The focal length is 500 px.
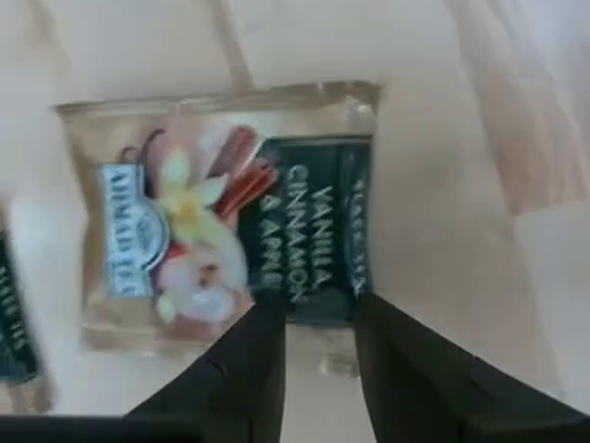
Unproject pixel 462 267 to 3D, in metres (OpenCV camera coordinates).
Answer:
(0.036, 0.010, 0.111)

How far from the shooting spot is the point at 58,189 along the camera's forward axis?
13.0 cm

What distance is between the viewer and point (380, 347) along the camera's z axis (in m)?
0.087

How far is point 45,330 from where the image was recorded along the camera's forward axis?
13.9cm

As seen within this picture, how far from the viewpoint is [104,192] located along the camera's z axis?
0.126 m

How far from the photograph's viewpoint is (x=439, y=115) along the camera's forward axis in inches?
4.16

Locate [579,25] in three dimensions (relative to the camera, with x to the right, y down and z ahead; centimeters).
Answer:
(5.4, -3.7, 9.8)

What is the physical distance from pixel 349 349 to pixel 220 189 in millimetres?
47

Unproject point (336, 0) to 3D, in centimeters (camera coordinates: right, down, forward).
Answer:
(0.9, -4.6, 10.6)

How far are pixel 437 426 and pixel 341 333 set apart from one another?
0.050 metres

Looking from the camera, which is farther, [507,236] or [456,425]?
[507,236]

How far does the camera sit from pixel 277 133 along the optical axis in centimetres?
11.1

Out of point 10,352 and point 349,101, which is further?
point 10,352

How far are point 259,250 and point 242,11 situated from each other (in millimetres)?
53

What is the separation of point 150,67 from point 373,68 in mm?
52

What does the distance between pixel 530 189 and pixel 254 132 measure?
5.9 cm

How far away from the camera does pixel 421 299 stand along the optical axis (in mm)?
114

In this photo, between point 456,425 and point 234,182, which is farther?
point 234,182

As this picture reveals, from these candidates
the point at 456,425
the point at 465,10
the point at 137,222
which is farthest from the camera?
the point at 137,222

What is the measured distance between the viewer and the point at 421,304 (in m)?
0.114

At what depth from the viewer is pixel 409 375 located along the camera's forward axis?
0.075 meters

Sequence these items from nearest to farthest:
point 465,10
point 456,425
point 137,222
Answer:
point 456,425
point 465,10
point 137,222

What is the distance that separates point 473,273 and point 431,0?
0.057 meters
